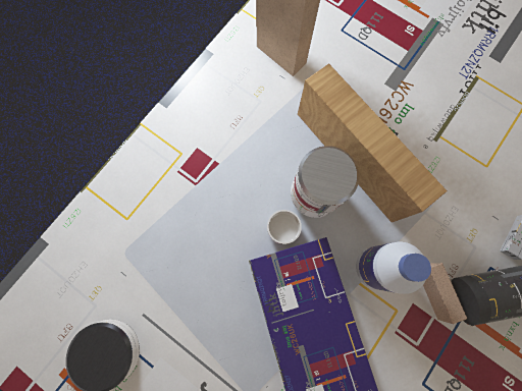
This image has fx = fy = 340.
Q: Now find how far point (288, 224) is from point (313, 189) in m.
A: 0.109
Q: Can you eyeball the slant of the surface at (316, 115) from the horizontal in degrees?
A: 90
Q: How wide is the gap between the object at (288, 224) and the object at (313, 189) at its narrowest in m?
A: 0.011
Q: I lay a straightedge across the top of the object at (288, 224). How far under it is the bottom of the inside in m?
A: 0.019
